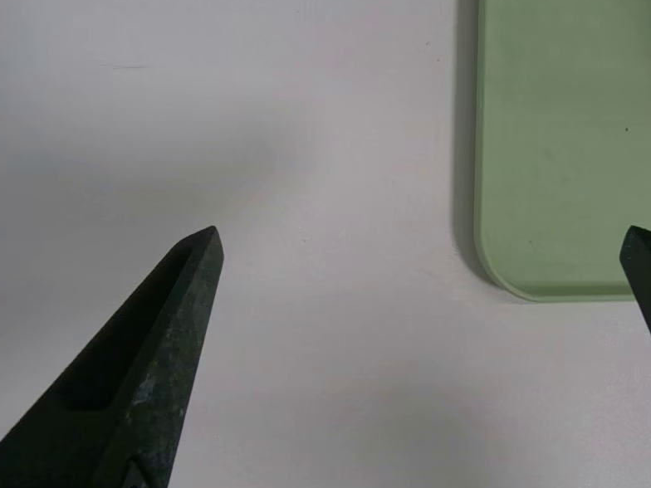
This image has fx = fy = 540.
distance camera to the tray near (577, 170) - 25.8 cm.
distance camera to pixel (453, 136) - 24.8 cm.
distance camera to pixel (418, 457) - 25.0 cm.
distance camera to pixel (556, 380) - 26.2 cm.
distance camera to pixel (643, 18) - 26.2 cm.
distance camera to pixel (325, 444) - 24.2 cm.
